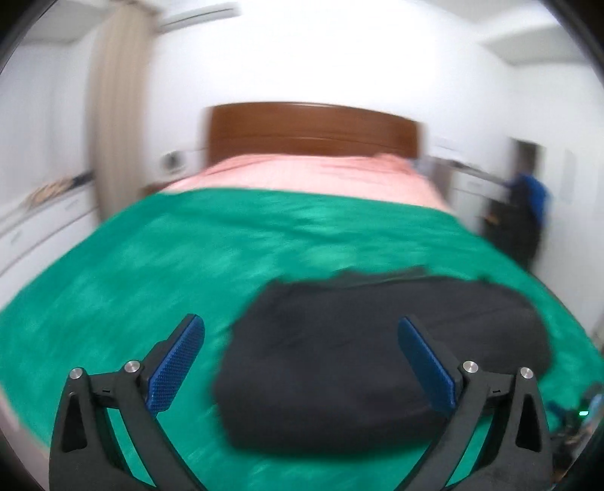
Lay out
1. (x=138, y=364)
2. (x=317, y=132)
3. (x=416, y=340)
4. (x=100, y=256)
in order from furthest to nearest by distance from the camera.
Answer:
(x=317, y=132)
(x=100, y=256)
(x=416, y=340)
(x=138, y=364)

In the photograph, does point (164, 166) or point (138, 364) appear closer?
point (138, 364)

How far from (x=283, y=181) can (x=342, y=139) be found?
0.794 m

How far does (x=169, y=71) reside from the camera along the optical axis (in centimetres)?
154.5

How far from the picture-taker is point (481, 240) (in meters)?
0.733

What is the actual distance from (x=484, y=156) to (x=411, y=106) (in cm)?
90.9

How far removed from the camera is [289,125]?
68.02 inches

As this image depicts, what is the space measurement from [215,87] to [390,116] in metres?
1.579

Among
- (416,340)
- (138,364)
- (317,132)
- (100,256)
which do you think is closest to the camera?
(138,364)

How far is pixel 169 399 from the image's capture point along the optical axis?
0.062m

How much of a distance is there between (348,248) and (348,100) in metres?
1.631

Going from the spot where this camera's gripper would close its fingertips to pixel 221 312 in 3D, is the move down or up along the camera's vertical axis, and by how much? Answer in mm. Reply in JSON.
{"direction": "down", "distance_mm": 74}

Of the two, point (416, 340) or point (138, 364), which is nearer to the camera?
point (138, 364)

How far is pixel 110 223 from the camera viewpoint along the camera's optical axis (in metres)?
0.708

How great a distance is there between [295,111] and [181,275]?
173.3cm

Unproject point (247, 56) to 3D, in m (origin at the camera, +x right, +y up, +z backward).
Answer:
(-0.458, 1.738, -1.504)

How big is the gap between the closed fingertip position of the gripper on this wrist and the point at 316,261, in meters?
0.414

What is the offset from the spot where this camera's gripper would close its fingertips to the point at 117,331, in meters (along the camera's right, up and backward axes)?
(-0.312, -0.105, -0.160)

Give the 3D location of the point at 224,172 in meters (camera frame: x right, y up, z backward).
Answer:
(-0.521, 0.545, -1.513)

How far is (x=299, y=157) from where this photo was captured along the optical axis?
64.14 inches

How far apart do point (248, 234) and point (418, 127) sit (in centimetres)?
185.1

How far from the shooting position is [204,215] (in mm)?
751

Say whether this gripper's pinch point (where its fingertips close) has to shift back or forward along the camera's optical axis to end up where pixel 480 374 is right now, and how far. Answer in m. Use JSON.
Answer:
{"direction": "back", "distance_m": 0.078}

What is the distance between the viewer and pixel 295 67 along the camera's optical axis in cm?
153.5

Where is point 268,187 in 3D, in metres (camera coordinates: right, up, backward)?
(-0.164, 0.340, -1.230)

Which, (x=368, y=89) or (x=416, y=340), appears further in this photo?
(x=368, y=89)

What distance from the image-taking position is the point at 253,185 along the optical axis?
1245 millimetres
